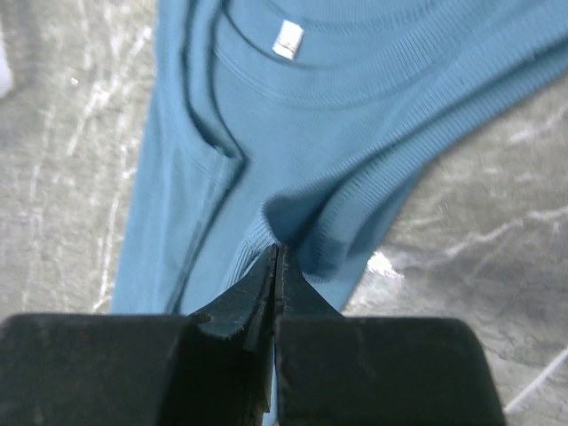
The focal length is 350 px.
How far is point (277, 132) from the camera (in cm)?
20.0
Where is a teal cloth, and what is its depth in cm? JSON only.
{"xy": [303, 153], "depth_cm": 19.3}
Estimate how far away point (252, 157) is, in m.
0.21
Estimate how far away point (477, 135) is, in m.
0.15
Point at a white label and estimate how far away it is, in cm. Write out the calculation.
Pixel: (288, 40)
Edge pixels: (282, 55), (294, 24)
Size in the image = √((294 − 282)² + (55 − 24)²) = 33 px
Real size ≈ 1.7 cm
Depth = focal length × real size ÷ size in the image = 350 × 1.7 ÷ 33 = 18.0 cm
